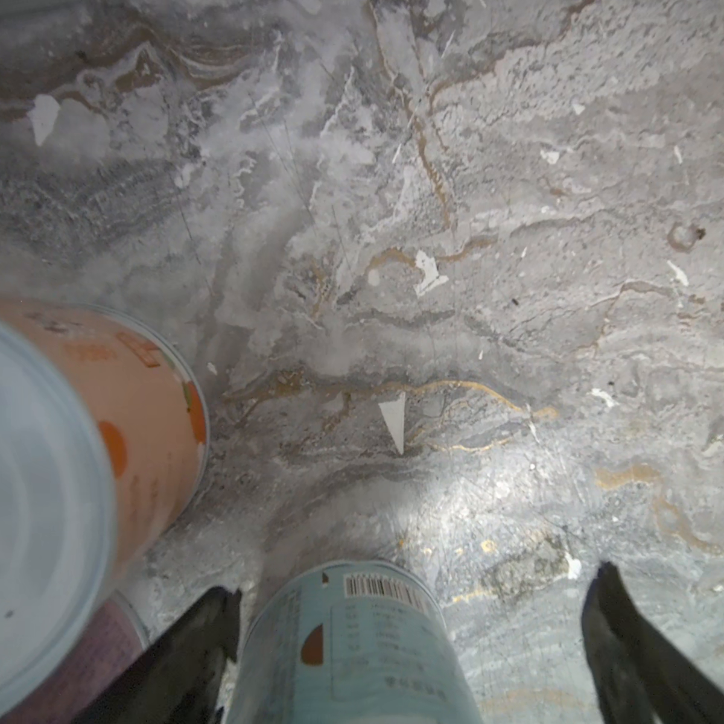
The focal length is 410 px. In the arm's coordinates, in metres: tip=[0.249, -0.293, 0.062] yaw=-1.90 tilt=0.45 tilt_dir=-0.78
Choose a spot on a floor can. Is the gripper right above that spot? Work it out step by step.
Floor can: pixel (347, 654)
Where the gripper would land: (371, 517)
Error right in the image ≈ -0.012 m
Error up in the image ≈ -0.019 m
Image right, in the arm's axes = (cos(yaw), sin(yaw)) = (cos(-1.90), sin(-1.90)) = (-0.323, -0.946)
Image up, in the arm's axes = (-sin(yaw), cos(yaw)) = (0.946, -0.323)
Move = error right × image right + error up × image up = -0.012 × (-0.323, -0.946) + (-0.019) × (0.946, -0.323) = (-0.014, 0.017) m
New position = tip + move = (0.249, -0.293) + (-0.014, 0.017) = (0.235, -0.276) m
Length of the move = √((-0.014)² + 0.017²) = 0.022 m
Lined up (within 0.02 m)? 0.022 ≥ 0.02, so no
